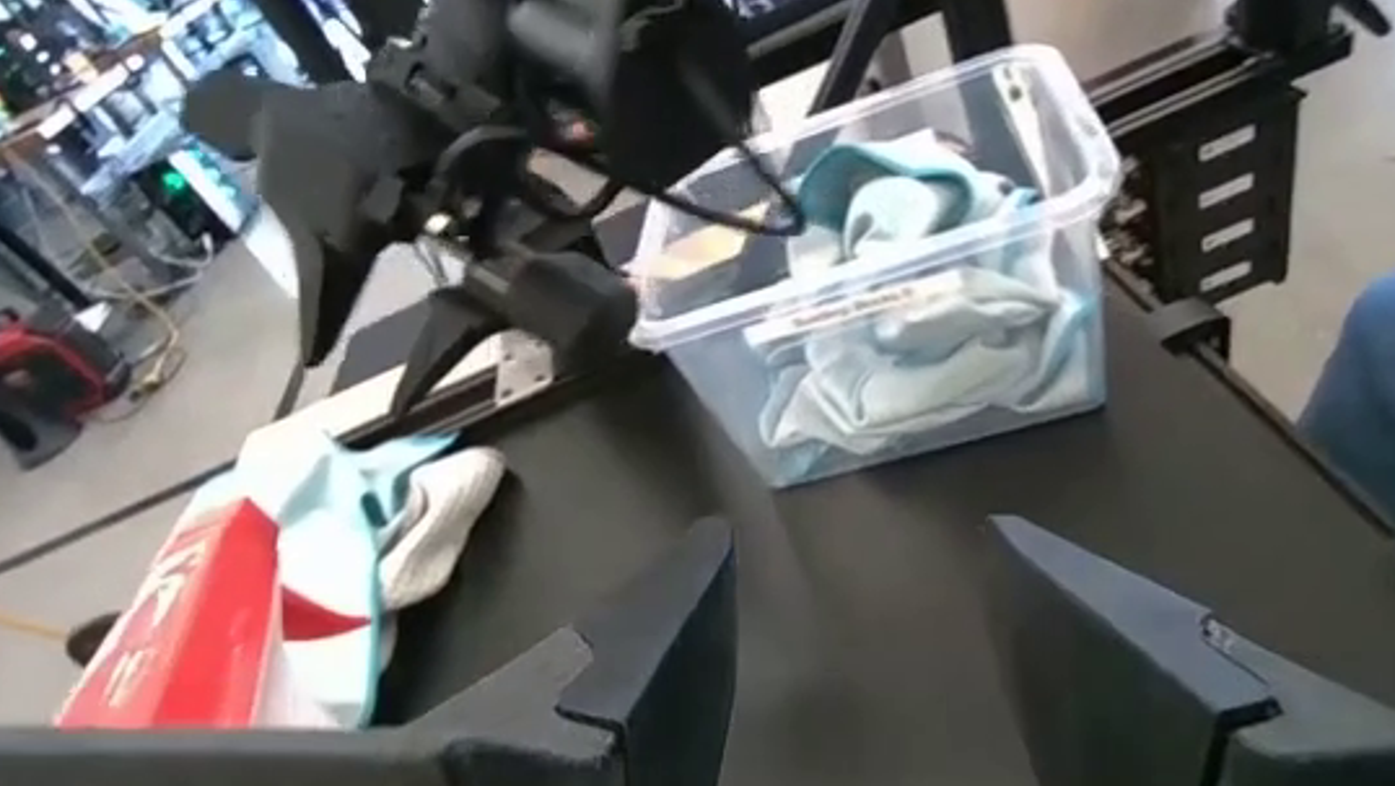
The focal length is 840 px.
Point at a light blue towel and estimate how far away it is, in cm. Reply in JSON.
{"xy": [973, 348], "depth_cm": 44.2}
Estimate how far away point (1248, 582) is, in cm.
37.7
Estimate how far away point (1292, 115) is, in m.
0.65
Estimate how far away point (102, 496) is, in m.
2.97
